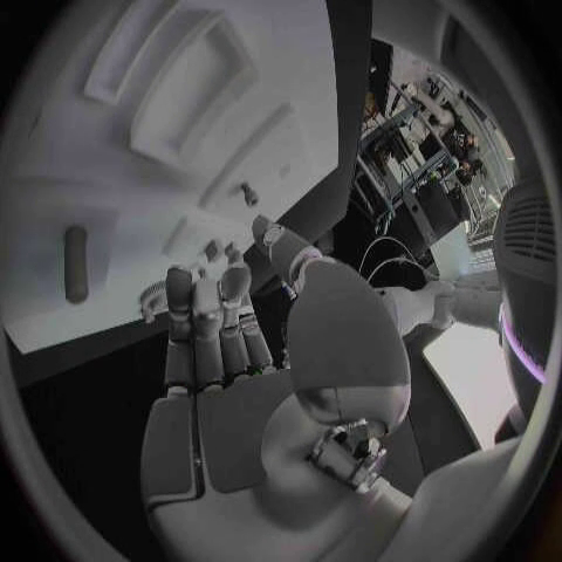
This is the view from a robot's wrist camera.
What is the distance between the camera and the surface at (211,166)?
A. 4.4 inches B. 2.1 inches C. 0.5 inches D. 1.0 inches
A
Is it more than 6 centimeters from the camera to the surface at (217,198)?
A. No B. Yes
B
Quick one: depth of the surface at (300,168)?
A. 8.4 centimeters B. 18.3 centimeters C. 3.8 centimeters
B
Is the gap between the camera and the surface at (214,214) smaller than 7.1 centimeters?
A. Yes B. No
B
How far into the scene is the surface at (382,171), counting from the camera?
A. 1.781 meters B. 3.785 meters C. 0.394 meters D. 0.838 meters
D
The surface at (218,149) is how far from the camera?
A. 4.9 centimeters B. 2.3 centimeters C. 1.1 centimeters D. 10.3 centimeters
D
